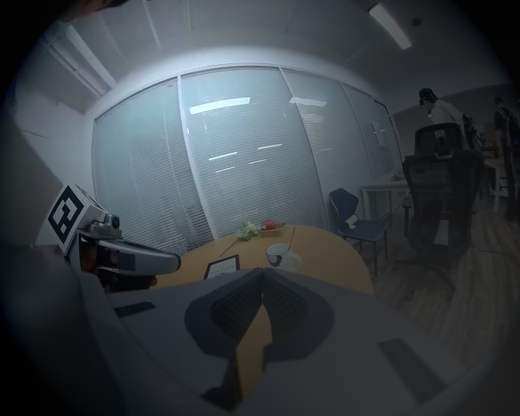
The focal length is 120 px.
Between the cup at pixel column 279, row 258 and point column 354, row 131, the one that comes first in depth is the cup at pixel column 279, row 258.
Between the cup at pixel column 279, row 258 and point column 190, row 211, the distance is 0.859 m.
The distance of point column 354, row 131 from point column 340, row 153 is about 0.561 m.
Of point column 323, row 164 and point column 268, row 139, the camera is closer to point column 268, row 139.
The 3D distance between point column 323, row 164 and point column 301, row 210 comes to 0.546 m.
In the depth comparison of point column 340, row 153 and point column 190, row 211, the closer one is point column 190, row 211.
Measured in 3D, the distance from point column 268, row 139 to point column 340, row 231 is 1.102 m.
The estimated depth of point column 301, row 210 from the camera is 1.138 m.
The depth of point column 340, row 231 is 1.087 m.
